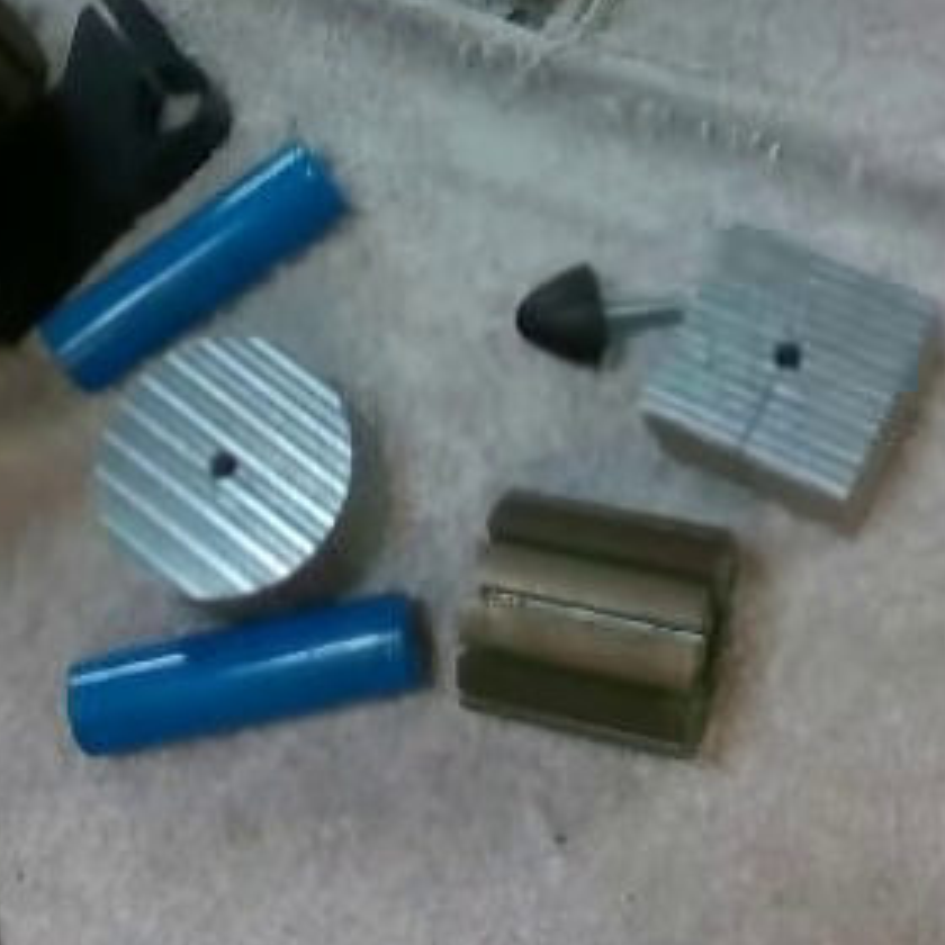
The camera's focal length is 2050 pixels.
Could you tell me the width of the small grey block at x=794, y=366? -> Something like 4.2 centimetres.
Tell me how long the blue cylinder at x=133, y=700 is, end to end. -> Estimated 6.6 centimetres.
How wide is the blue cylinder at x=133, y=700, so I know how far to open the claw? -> It's about 1.8 centimetres across.
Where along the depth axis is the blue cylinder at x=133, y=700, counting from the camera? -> 36.9 centimetres.
